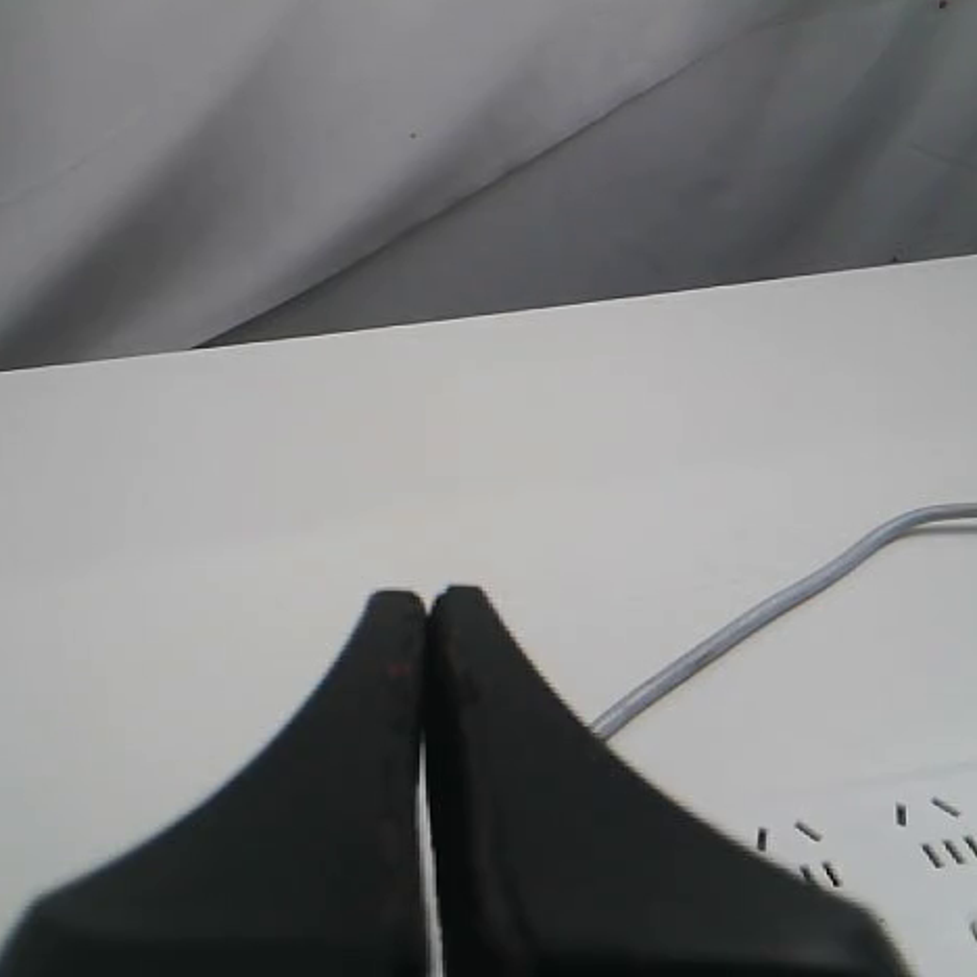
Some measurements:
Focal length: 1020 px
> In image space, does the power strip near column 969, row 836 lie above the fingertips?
no
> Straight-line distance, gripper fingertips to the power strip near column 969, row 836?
228 mm
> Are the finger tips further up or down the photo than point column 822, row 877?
up
